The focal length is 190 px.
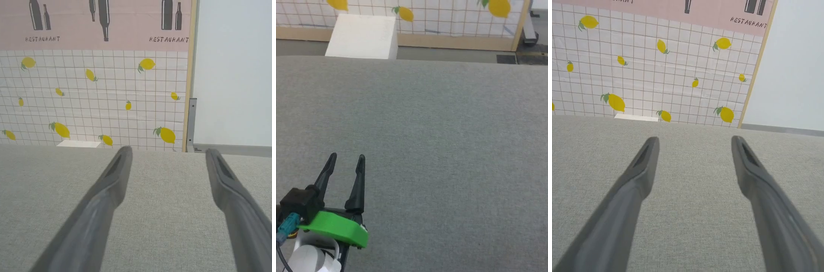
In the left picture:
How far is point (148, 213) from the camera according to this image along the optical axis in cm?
28.5

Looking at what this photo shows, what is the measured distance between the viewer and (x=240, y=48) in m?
0.84

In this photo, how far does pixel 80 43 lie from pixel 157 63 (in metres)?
0.36

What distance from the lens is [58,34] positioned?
2.926ft

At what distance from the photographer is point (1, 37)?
0.96 meters

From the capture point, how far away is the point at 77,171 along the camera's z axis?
0.41 meters

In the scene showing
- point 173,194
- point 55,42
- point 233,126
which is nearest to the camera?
point 173,194

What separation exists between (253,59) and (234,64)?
0.09 metres

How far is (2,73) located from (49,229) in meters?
1.04

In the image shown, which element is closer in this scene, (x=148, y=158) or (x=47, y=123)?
(x=148, y=158)

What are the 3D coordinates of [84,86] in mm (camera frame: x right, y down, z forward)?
(-249, -246, 961)

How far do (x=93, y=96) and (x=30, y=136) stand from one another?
0.47m

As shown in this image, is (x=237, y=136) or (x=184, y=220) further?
(x=237, y=136)

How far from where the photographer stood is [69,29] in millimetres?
873

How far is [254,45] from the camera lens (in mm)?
820

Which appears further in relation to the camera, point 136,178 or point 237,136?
point 237,136

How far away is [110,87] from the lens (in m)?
0.93

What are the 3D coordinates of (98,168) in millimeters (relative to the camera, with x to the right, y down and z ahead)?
(-78, 70, 411)

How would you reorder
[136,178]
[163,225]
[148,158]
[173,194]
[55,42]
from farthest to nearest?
[55,42] → [148,158] → [136,178] → [173,194] → [163,225]

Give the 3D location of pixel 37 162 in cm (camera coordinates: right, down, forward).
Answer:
(-21.8, 5.9, 45.2)

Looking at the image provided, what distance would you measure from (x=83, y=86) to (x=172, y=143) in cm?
53.0

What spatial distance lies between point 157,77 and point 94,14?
0.38 meters

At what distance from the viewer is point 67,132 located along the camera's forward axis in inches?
42.98
